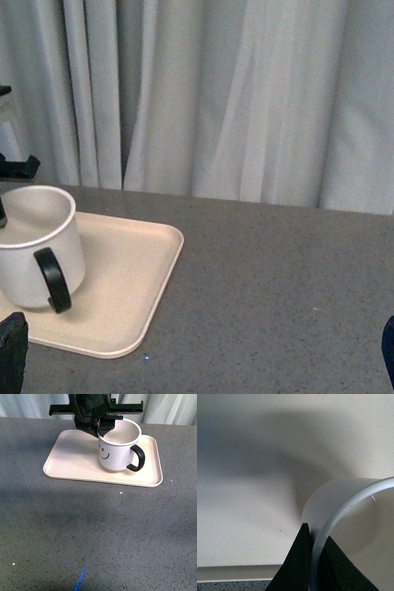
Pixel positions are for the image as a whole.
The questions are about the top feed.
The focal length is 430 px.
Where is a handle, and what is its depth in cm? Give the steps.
Position in the image: (54, 280)
Opposite edges: (42, 248), (64, 311)
Size in the image = √((64 − 42)² + (311 − 248)²) = 67 px
Real size ≈ 6.3 cm
Depth = focal length × real size / size in the image = 430 × 6.3 / 67 = 40.4 cm
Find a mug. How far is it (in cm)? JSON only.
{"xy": [31, 247], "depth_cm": 38.4}
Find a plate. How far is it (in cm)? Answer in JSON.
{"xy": [116, 291], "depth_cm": 48.4}
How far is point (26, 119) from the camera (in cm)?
69.7
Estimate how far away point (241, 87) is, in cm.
54.7
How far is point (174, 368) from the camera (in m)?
0.392
